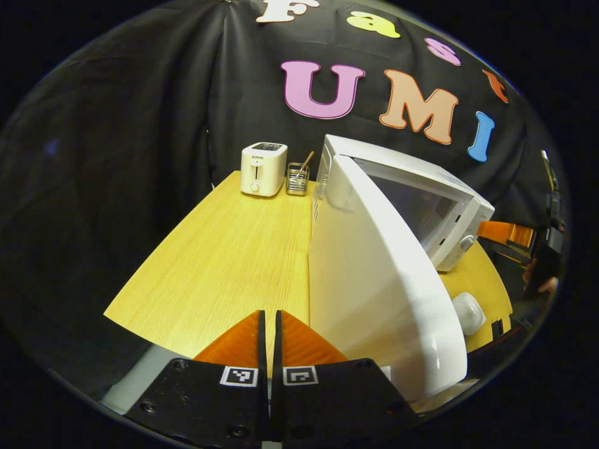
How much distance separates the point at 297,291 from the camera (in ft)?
1.160

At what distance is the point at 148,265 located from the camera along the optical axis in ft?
1.005

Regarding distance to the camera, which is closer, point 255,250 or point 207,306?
point 207,306

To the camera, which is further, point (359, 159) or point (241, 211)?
point (241, 211)

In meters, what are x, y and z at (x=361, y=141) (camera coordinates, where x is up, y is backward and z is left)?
(0.373, -0.708, -0.257)

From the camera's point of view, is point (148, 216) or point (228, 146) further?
point (228, 146)

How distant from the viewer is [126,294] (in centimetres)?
23.6

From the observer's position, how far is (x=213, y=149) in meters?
0.775

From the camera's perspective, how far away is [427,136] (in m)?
0.616

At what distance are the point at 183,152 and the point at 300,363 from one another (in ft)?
2.743

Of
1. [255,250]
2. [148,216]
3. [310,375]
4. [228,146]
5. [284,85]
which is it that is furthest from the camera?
[228,146]

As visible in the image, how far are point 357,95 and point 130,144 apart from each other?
0.782m

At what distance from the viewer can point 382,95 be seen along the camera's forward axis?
556mm

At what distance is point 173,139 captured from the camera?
0.573 meters

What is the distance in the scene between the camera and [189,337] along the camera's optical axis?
0.224 metres

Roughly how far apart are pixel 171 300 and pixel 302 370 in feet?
1.015

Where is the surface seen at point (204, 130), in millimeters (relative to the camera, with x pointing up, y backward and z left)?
(470, -706, 392)

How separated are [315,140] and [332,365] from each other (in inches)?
32.42

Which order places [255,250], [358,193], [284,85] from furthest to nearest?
[284,85] > [255,250] > [358,193]

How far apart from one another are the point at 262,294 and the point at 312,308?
9.5cm

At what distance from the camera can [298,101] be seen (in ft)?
2.151

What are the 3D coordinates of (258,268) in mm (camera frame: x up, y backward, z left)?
(-100, -383, 80)

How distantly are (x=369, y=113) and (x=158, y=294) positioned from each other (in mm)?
890
